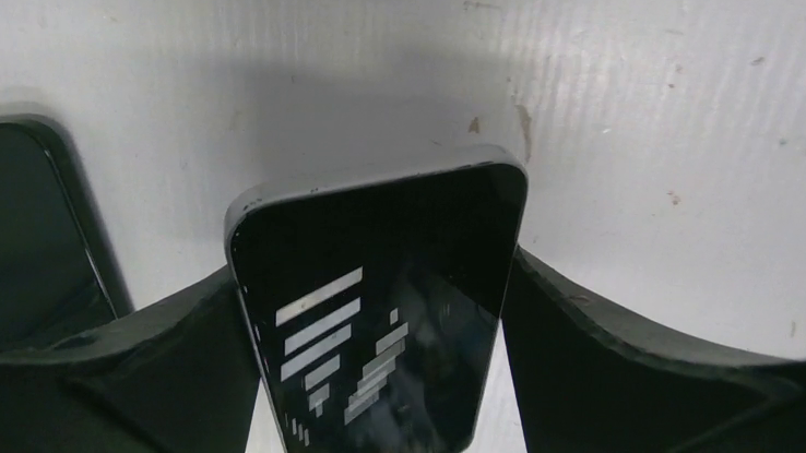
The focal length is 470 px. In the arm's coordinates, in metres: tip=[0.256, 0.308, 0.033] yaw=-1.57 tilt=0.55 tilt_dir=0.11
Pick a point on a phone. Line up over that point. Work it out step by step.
Phone: at (371, 248)
Spot straight below the gripper: (390, 251)
Offset right in the image: about -0.004 m
Offset up in the image: about 0.011 m
Image right, in the arm's axes = (cos(yaw), sin(yaw)) = (cos(-1.57), sin(-1.57)) = (0.001, -1.000)
Image up, in the arm's axes = (-sin(yaw), cos(yaw)) = (1.000, 0.001)
Move = offset right * image right + offset up * image up = -0.004 * (0.001, -1.000) + 0.011 * (1.000, 0.001) = (0.011, 0.004) m
Target = tip + move = (0.256, 0.308) + (0.011, 0.004) = (0.267, 0.312) m
Length of the move = sqrt(0.011^2 + 0.004^2) = 0.012 m
Lined up to begin with (within 0.02 m)? 0.012 < 0.02, so yes
